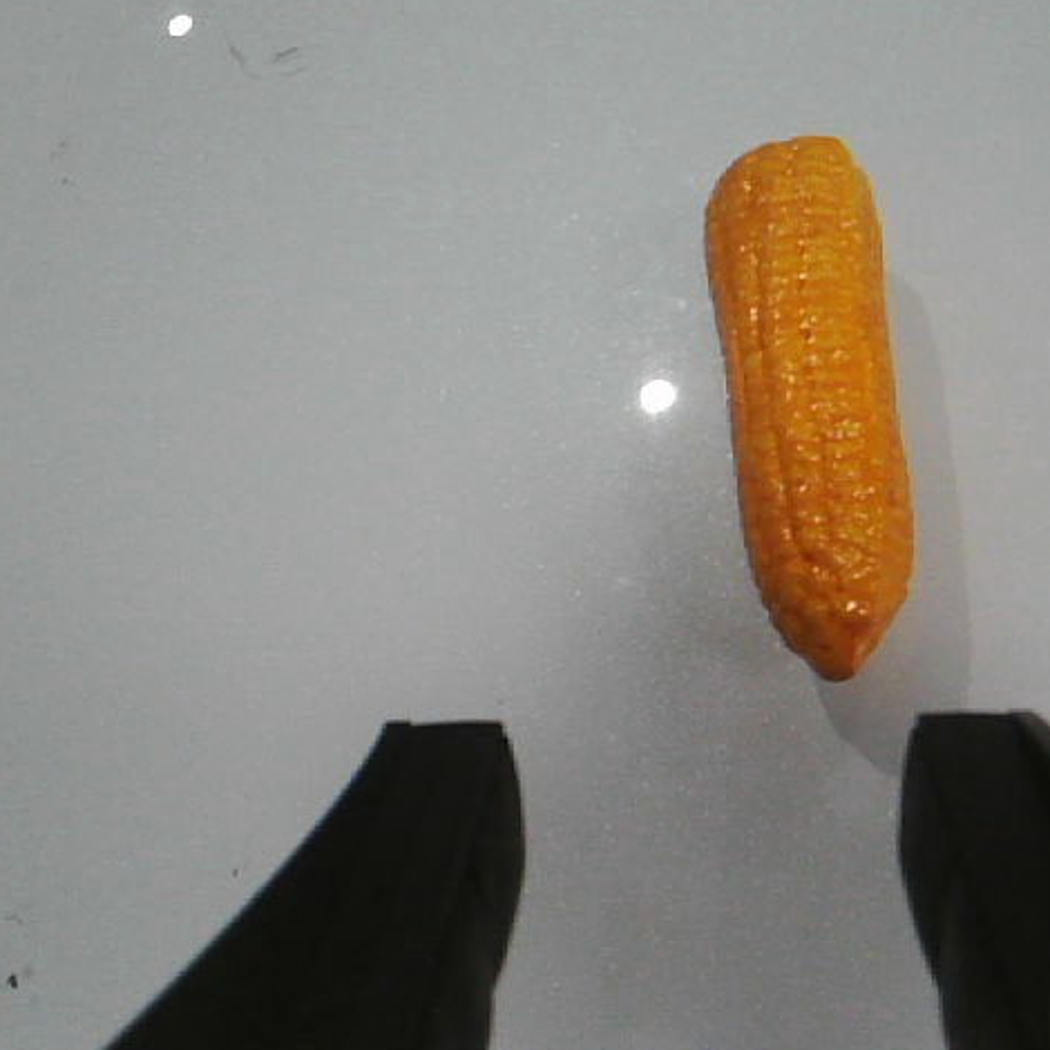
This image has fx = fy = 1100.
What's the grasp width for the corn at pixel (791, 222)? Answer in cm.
Somewhere near 3.7 cm.
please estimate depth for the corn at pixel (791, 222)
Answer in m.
The depth is 0.262 m.
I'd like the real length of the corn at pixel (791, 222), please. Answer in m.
Roughly 0.133 m at its longest.
